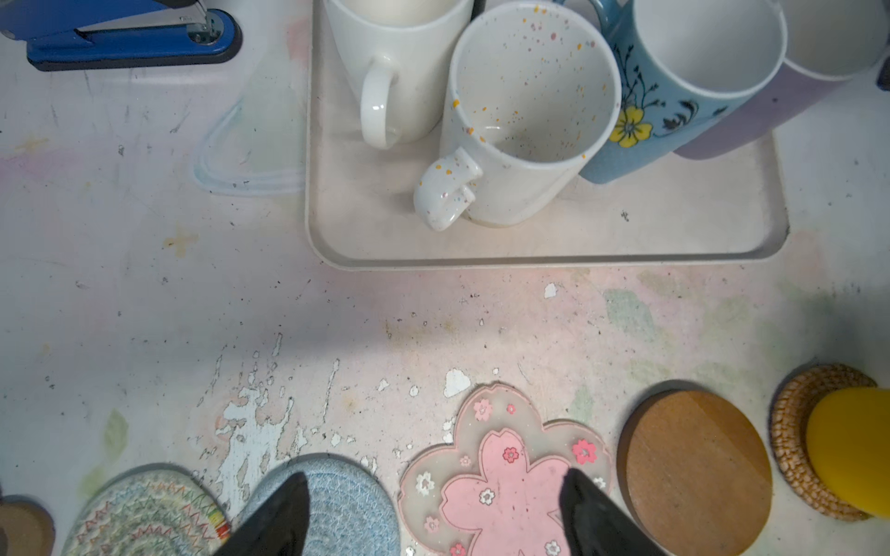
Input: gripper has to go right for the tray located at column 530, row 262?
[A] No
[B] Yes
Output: [B]
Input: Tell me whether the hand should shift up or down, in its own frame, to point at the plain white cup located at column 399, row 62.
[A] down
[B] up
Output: [B]
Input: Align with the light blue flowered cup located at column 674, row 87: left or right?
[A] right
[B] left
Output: [A]
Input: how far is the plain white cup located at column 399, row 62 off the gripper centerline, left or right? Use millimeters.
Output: Left: 16 mm
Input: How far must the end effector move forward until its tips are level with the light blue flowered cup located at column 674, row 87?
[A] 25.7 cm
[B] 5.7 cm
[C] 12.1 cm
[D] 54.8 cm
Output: [C]
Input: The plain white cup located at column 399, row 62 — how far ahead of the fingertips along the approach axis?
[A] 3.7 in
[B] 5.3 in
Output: [B]
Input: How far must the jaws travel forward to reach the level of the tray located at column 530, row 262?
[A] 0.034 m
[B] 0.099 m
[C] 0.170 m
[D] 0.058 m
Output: [C]
